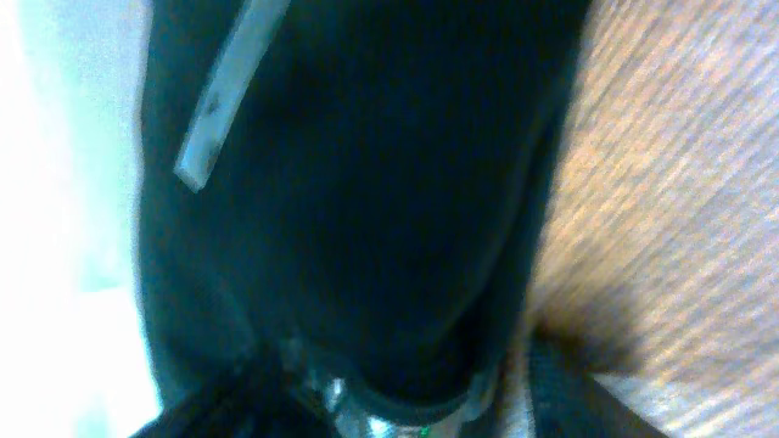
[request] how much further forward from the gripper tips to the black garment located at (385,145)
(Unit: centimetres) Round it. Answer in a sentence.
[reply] The forward offset of the black garment located at (385,145) from the gripper's fingertips along the gripper's pointing direction is 2 centimeters.
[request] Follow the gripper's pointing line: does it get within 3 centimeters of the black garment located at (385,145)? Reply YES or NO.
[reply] NO
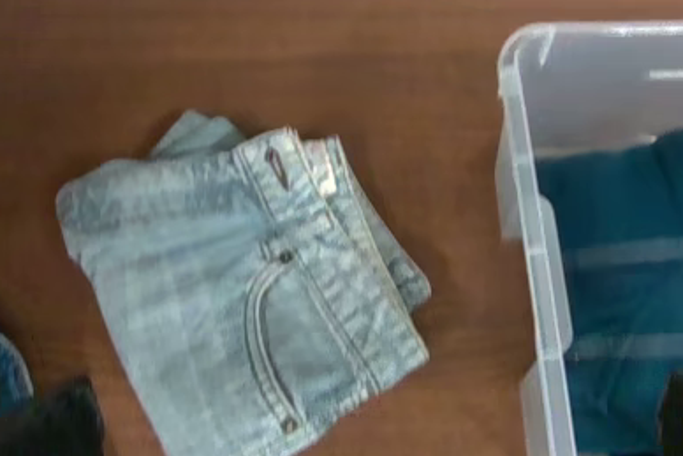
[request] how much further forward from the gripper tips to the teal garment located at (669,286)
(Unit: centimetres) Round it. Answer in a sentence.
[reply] The forward offset of the teal garment located at (669,286) from the gripper's fingertips along the gripper's pointing direction is 21 centimeters.
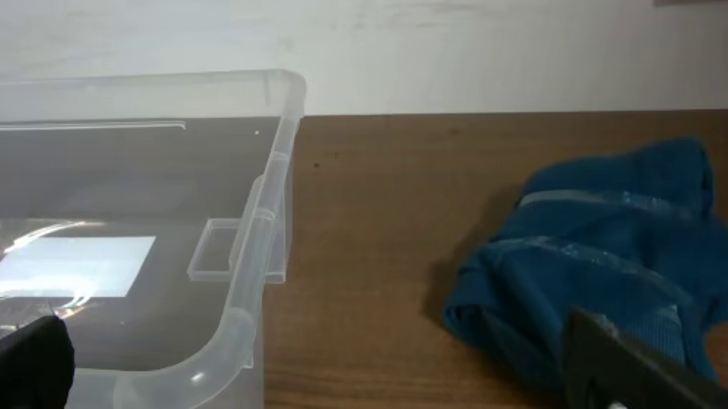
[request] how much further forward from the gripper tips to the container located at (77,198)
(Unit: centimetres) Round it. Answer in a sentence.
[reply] The forward offset of the container from the gripper's fingertips along the gripper's pointing direction is 29 centimeters.
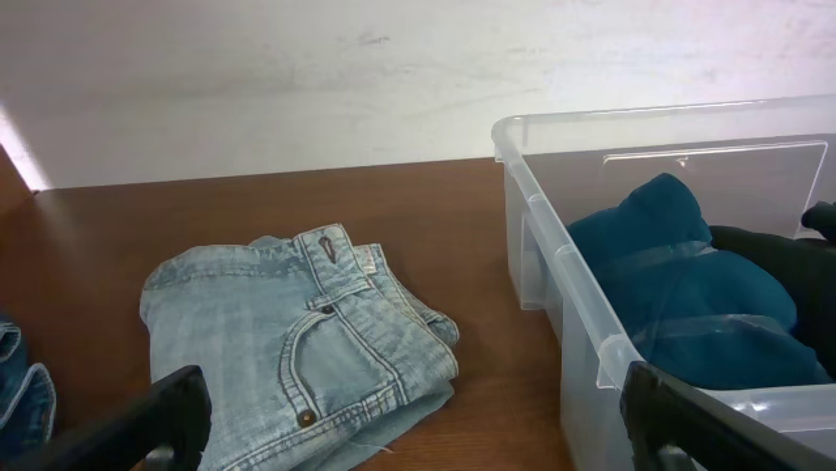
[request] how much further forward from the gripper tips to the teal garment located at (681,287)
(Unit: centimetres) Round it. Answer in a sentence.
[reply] The forward offset of the teal garment located at (681,287) from the gripper's fingertips along the gripper's pointing direction is 15 centimeters.
